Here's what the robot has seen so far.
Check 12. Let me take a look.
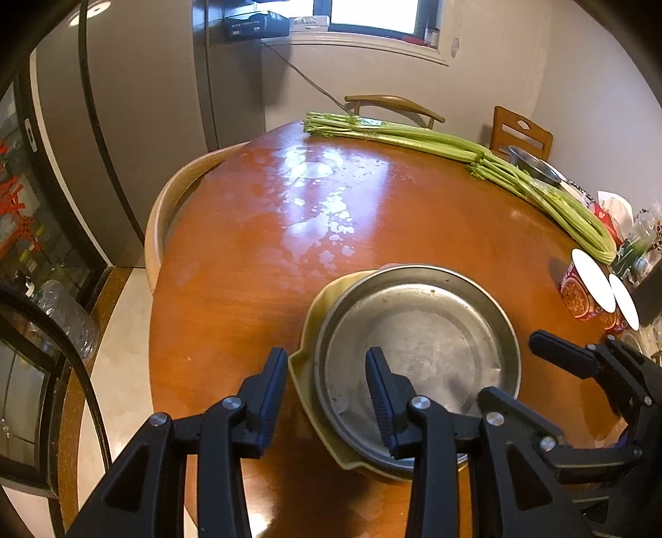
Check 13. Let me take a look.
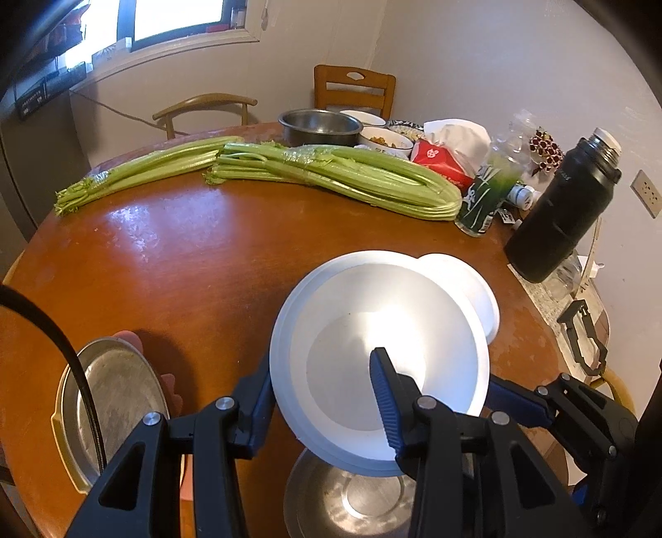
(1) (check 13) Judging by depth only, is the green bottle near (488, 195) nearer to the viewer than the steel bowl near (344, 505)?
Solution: no
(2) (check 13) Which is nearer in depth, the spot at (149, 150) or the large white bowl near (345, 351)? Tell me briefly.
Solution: Should be the large white bowl near (345, 351).
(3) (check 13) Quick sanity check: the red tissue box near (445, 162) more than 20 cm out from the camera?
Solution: yes
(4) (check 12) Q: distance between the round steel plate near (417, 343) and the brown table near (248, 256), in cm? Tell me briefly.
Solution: Around 18 cm, point to point.
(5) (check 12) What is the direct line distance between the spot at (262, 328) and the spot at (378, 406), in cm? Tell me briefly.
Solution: Around 13 cm, point to point.
